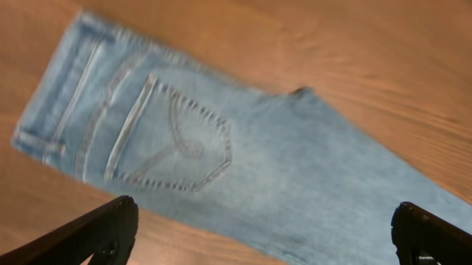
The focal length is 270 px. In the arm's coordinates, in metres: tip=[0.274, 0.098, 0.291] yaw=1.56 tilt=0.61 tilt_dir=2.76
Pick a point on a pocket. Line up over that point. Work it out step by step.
Pocket: at (170, 153)
Where the gripper would land: (213, 161)
Error right in the picture ≈ -0.058 m
Error up in the picture ≈ 0.011 m
Picture right, in the arm's axes = (cos(yaw), sin(yaw)) = (cos(1.56), sin(1.56)) = (0.011, 1.000)
Picture up, in the arm's axes = (-sin(yaw), cos(yaw)) = (-1.000, 0.011)
Move = error right · picture right + error up · picture up = -0.058 · (0.011, 1.000) + 0.011 · (-1.000, 0.011) = (-0.012, -0.058) m
New position = tip + move = (0.274, 0.098) + (-0.012, -0.058) = (0.262, 0.040) m
Distance to move = √((-0.012)² + (-0.058)²) = 0.059 m
Lined up before the move (within 0.02 m)? 0.059 ≥ 0.02, so no
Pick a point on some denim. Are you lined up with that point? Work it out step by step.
Denim: at (246, 161)
Where the gripper would land: (213, 161)
Error right in the picture ≈ 0.048 m
Error up in the picture ≈ 0.001 m
Picture right, in the arm's axes = (cos(yaw), sin(yaw)) = (cos(1.56), sin(1.56)) = (0.011, 1.000)
Picture up, in the arm's axes = (-sin(yaw), cos(yaw)) = (-1.000, 0.011)
Move = error right · picture right + error up · picture up = 0.048 · (0.011, 1.000) + 0.001 · (-1.000, 0.011) = (0.000, 0.048) m
New position = tip + move = (0.274, 0.098) + (0.000, 0.048) = (0.274, 0.146) m
Distance to move = √(0.000² + 0.048²) = 0.048 m
Lined up (within 0.02 m)? 0.048 ≥ 0.02, so no
